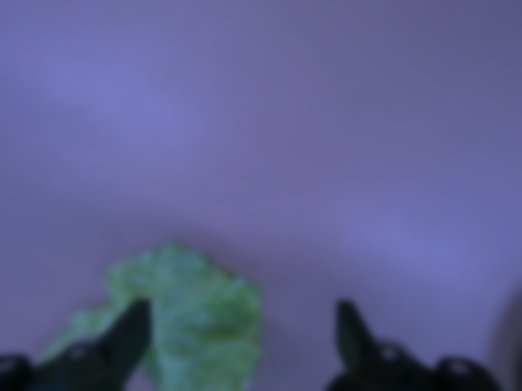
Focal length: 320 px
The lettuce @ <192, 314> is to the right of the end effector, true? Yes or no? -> no
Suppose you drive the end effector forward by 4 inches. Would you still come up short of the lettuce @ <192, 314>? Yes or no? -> no
